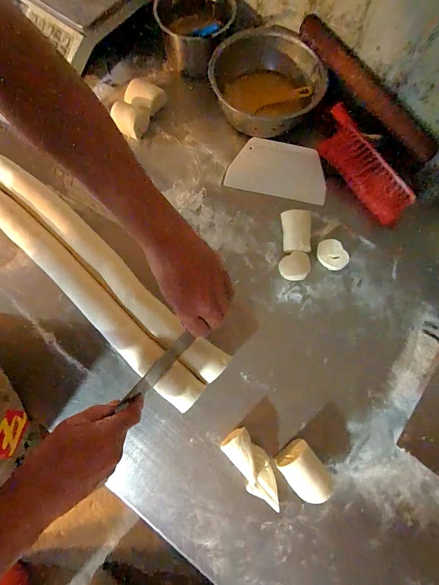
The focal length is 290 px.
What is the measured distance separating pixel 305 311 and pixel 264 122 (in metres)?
0.362

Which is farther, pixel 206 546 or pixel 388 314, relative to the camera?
pixel 388 314

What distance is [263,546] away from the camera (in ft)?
1.317

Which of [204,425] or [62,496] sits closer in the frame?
[62,496]

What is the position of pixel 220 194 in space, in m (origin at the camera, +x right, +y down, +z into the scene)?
(0.002, -0.186, 0.549)

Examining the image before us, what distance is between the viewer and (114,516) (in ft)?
3.578

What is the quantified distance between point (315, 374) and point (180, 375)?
214 mm

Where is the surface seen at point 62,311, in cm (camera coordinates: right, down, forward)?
(-25.8, 3.2, 47.9)

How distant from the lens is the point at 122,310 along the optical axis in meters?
0.450

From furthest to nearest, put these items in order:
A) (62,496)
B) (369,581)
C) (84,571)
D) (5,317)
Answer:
(84,571) > (5,317) > (369,581) > (62,496)

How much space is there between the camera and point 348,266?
20.12 inches

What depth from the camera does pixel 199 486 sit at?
1.379ft

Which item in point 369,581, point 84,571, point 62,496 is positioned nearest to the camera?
point 62,496

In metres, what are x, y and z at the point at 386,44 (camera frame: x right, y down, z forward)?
(0.268, -0.400, 0.469)

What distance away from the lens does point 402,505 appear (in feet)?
1.368

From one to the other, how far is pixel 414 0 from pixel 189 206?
43.3cm

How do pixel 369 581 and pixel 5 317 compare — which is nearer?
pixel 369 581

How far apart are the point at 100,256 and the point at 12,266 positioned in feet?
0.550

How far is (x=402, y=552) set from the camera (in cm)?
40.5

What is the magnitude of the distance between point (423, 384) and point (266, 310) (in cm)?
26.6

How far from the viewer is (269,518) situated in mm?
410

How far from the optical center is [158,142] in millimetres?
578

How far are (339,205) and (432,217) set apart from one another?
0.163 m
